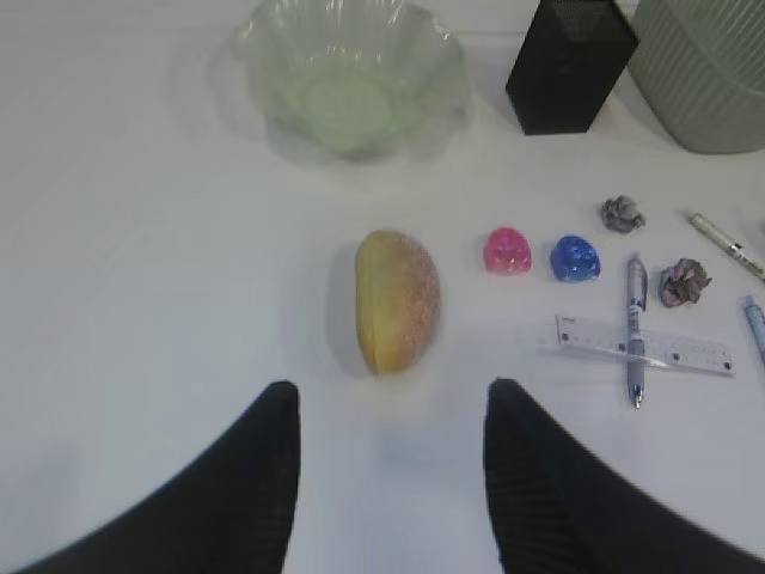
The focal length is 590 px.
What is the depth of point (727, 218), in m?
0.579
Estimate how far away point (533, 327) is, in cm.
47.6
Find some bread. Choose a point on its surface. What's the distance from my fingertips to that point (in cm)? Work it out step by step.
Where the fingertips would meet: at (394, 422), depth ≈ 12.0 cm
Bread: at (397, 300), depth ≈ 40.0 cm
Ahead = object depth − fingertip depth = 40.0 − 12.0 = 28.0 cm
Right of the fingertips ≈ 0.7 cm
Down from the fingertips ≈ -0.9 cm
Total distance = √(ahead² + right² + down²) = √(28.0² + 0.7² + (-0.9)²) = 28.0 cm
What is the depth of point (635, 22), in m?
0.674
